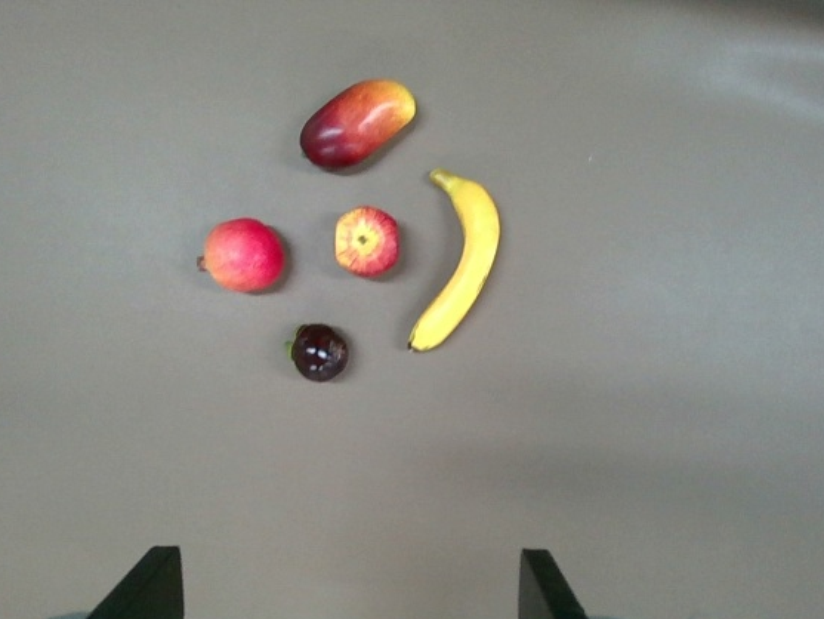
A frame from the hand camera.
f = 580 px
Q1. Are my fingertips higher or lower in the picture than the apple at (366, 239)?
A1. lower

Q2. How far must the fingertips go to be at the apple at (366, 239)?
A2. ~43.8 cm

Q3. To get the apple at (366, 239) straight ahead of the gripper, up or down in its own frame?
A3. up

